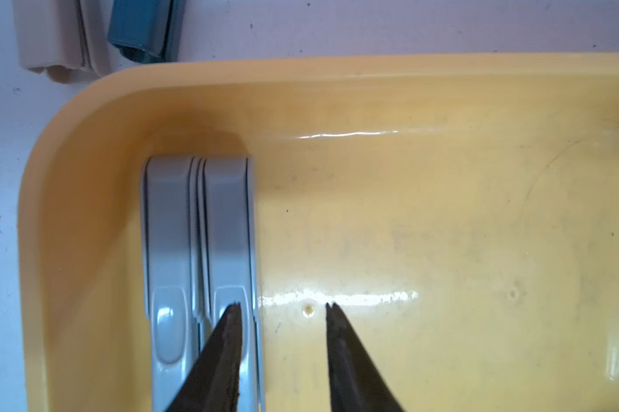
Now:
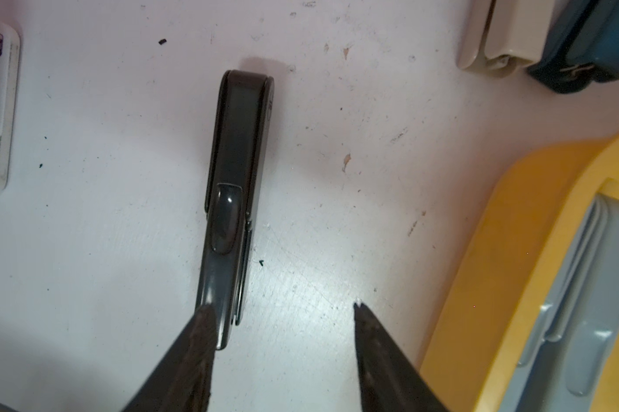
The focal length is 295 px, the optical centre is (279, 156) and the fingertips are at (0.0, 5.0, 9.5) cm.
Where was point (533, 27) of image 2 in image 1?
[38, 31]
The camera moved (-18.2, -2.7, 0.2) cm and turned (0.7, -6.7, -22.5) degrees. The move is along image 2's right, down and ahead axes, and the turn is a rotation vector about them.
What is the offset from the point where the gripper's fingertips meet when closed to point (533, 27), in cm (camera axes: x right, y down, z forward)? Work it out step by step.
Match in image 1: (38, 31)
Lens distortion: small
With the camera's turn undone = (38, 31) rotated by (-0.7, 6.7, 22.5) degrees = (149, -26)
Parallax in x = 149 - 533 = -384 px
Pixels from centre = 149 - 279 = -130 px
Depth = (focal length * move right - pixels from centre * move ahead) / parallax = (295 * (-18.2) - (-130) * 0.2) / (-384) = (-5369 - (-26)) / (-384) = -5343 / (-384) = 13.9 cm
Right of the camera: about 12.0 cm
Down from the camera: about -5.7 cm
From the fingertips = (right, down, depth) - fingertips = (12.0, -5.7, 13.9) - (0.0, 5.0, 9.5) = (12.0, -10.7, 4.4) cm
Between the fingers? no
